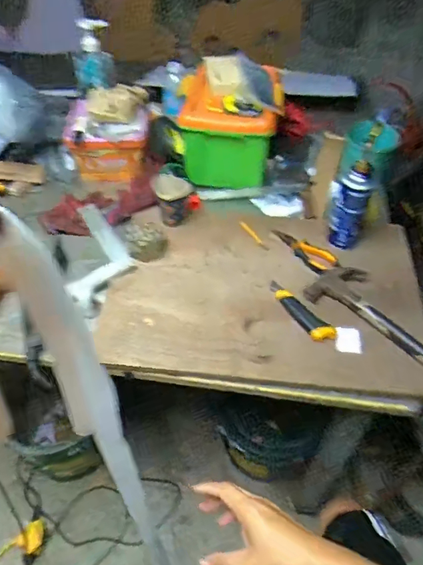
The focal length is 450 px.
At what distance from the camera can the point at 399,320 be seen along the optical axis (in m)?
0.933

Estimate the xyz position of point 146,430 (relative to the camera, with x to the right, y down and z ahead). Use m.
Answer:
(-0.202, 0.460, 1.411)

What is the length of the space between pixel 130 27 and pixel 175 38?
0.228m

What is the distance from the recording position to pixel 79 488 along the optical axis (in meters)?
1.334

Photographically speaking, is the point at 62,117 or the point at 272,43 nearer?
the point at 62,117

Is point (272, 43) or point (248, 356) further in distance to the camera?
point (272, 43)

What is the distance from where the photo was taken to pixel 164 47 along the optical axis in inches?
83.82

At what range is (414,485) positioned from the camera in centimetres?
116.5

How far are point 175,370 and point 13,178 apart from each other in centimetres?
64.9

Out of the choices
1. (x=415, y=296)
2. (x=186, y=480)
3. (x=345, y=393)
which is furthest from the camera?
(x=186, y=480)

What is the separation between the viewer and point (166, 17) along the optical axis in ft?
6.738

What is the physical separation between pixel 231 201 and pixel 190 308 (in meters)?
0.316

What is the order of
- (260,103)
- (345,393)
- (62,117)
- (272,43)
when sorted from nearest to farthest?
(345,393) < (260,103) < (62,117) < (272,43)

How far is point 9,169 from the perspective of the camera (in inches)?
42.66

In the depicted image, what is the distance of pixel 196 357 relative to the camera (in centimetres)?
79.1

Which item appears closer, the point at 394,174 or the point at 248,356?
the point at 248,356

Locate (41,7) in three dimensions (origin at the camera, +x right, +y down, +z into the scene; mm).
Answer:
(-767, -1244, 2049)

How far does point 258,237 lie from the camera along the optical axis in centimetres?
97.2

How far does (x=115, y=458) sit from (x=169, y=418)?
0.650ft

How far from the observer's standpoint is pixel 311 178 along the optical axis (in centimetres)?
112.5

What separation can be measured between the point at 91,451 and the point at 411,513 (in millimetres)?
923

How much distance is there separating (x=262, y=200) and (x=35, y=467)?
1019 mm

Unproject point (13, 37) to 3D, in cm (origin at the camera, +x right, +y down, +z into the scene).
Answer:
(-94.4, -116.4, 215.8)
